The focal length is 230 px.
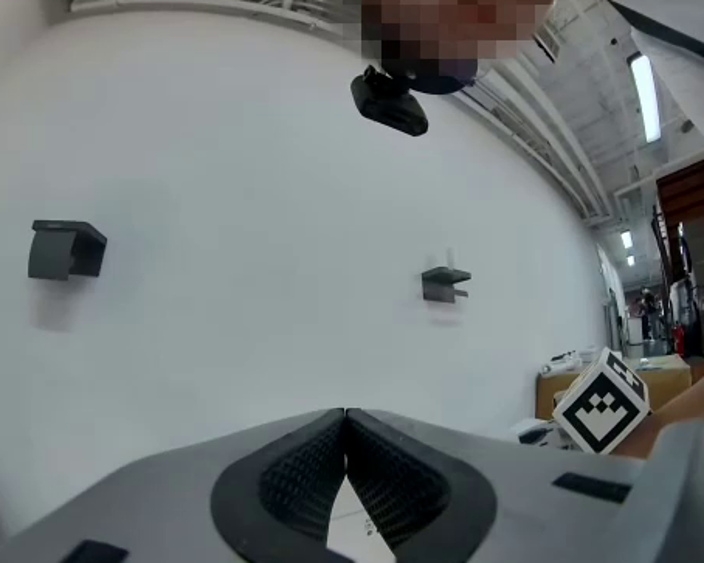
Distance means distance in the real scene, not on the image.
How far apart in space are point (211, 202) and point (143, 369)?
492 millimetres

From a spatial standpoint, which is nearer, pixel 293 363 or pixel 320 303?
pixel 293 363

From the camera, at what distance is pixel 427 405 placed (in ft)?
2.50

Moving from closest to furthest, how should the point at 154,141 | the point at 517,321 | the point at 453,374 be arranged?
the point at 154,141
the point at 453,374
the point at 517,321

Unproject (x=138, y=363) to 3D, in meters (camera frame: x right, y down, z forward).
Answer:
(-0.521, 0.195, 0.424)

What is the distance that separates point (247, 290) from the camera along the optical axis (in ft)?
1.95

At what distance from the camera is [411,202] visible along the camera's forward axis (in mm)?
977

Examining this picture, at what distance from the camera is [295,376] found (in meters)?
0.59

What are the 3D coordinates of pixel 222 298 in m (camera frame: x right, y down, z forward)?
(-0.338, 0.042, 0.559)

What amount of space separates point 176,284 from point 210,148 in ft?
1.52

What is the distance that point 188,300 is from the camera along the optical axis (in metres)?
0.52

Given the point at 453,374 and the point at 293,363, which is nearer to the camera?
the point at 293,363

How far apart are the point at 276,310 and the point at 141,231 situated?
44.1 centimetres

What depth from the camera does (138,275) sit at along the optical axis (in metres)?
0.47

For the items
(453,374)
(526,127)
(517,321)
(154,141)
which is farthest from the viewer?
(526,127)

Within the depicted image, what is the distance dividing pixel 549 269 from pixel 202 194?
2330 millimetres

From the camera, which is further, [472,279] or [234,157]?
[472,279]

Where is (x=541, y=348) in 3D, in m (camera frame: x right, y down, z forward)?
(1.274, 0.425, 1.290)

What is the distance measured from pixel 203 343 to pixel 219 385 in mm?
113

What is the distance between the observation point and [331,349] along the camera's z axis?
2.151 ft

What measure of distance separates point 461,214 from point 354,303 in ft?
2.63

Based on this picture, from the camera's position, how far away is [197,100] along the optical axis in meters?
0.66

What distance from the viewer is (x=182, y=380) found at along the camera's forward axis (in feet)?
1.52
